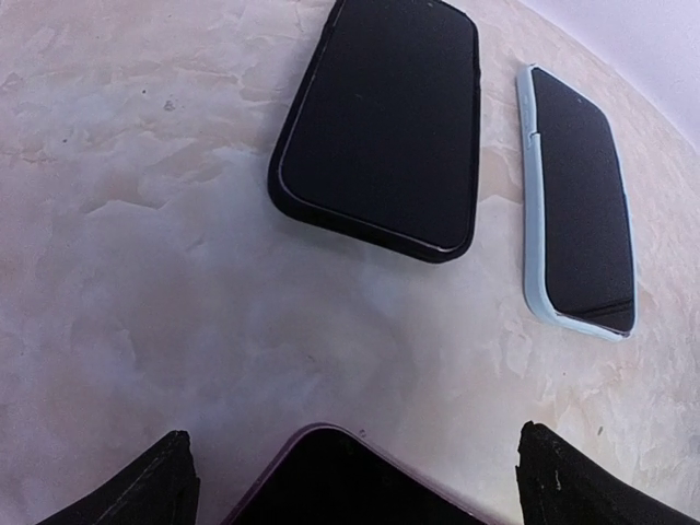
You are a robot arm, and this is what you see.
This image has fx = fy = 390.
point (426, 412) camera depth: 12 centimeters
point (395, 502) camera depth: 11 centimeters
point (515, 450) camera depth: 13 centimeters
point (642, 221) camera depth: 20 centimeters
point (567, 433) camera depth: 14 centimeters
point (327, 55) camera depth: 14 centimeters
range point (426, 412) to point (515, 450): 5 centimeters
point (617, 190) depth: 18 centimeters
